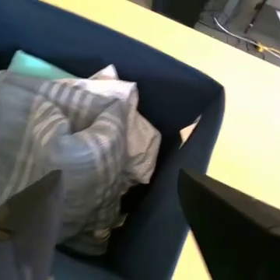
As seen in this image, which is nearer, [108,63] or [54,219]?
[54,219]

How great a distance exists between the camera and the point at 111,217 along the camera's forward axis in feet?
1.151

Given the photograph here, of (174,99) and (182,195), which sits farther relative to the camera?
(174,99)

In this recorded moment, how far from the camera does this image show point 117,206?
13.90 inches

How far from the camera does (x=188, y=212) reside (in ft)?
0.343

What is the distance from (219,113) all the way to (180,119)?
0.078 m

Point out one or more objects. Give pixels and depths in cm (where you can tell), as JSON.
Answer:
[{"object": "mint strip", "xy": [38, 66], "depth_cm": 36.4}, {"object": "shirt", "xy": [53, 148]}]

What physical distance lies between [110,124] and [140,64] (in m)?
0.094

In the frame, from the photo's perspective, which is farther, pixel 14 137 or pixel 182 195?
pixel 14 137

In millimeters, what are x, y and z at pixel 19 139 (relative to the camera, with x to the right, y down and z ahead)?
(-165, -1, 325)

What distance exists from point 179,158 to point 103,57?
173 mm

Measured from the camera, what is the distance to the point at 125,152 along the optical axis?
0.336m

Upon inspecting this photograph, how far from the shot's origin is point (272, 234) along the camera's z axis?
0.064 metres

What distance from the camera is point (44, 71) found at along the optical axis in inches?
14.31

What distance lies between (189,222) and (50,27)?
347mm

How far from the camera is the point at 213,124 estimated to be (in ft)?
0.967

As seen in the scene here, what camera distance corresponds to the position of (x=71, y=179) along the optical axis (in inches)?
11.69

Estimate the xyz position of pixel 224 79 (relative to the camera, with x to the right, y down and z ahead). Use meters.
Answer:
(0.192, -0.140, 0.621)
